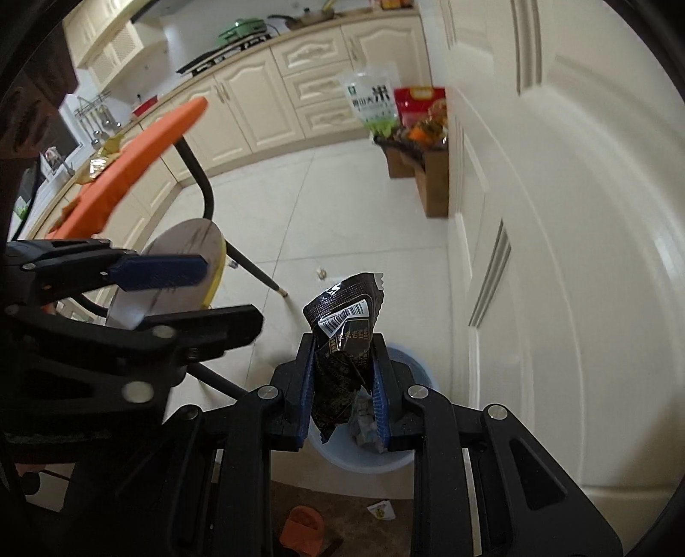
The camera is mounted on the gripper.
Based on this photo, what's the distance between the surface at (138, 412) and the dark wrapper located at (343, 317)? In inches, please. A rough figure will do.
4
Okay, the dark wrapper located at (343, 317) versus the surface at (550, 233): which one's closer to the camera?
dark wrapper located at (343, 317)
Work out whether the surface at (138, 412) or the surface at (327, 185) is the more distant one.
surface at (327, 185)
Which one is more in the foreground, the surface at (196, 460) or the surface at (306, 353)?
surface at (196, 460)
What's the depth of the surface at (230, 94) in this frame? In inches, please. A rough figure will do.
51
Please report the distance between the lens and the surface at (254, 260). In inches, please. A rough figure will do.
44
